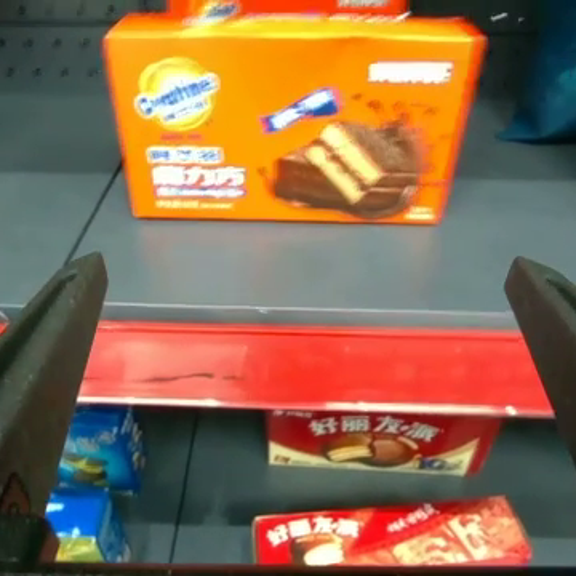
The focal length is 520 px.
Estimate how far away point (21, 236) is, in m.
0.30
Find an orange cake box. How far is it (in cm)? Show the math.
Position in the image: (292, 114)
Endpoints: (115, 113), (464, 121)
Size in the image = √((464 - 115)² + (121 - 113)²) = 349 px
True size ≈ 18.8 cm
Distance = focal length × true size / size in the image = 520 × 18.8 / 349 = 28.0 cm
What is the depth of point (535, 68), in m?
0.41
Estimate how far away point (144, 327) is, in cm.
24.5
